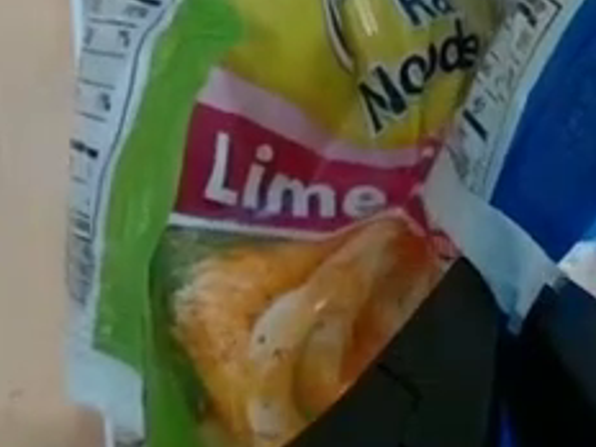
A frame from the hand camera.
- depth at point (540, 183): 9.4 centimetres.
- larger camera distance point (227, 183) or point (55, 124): Point (55, 124).
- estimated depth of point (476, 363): 7.4 centimetres.
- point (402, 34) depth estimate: 12.1 centimetres.
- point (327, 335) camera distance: 10.9 centimetres.
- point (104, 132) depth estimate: 10.7 centimetres.
